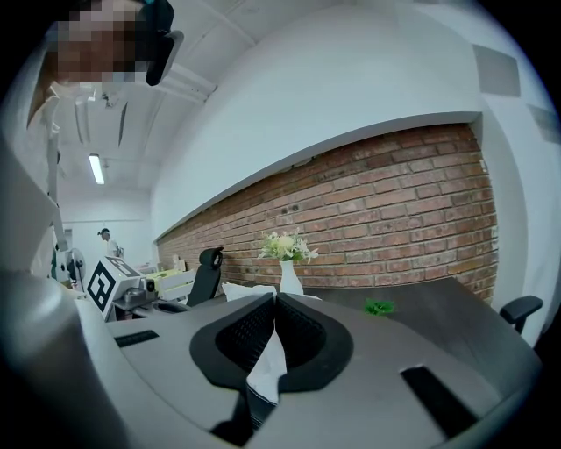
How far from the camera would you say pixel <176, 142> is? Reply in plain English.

About 5.0 feet.

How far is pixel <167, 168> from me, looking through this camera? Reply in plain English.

Around 5.6 feet.

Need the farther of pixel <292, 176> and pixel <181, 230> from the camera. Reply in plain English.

Pixel <181, 230> is farther.

